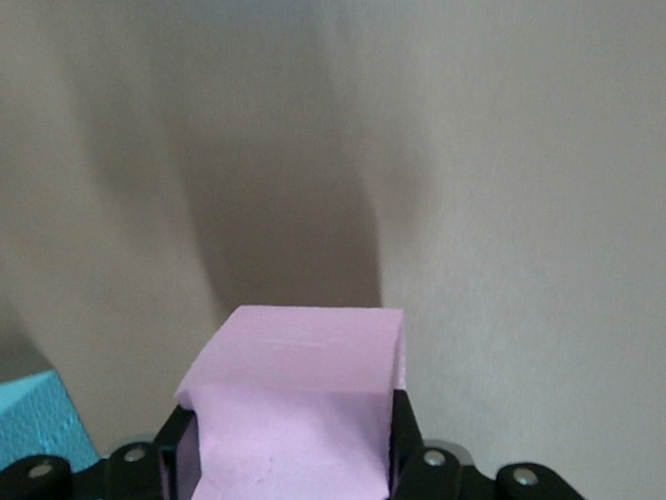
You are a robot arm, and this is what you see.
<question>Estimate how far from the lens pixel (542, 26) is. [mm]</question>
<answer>~186 millimetres.</answer>
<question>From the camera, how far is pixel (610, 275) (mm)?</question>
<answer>~207 millimetres.</answer>
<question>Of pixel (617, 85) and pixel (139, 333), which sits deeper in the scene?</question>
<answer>Pixel (139, 333).</answer>
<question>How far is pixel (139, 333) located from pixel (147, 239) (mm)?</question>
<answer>~48 millimetres.</answer>
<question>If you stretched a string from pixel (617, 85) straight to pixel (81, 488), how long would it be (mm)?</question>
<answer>~221 millimetres.</answer>
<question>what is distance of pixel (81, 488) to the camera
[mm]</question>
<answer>~109 millimetres.</answer>
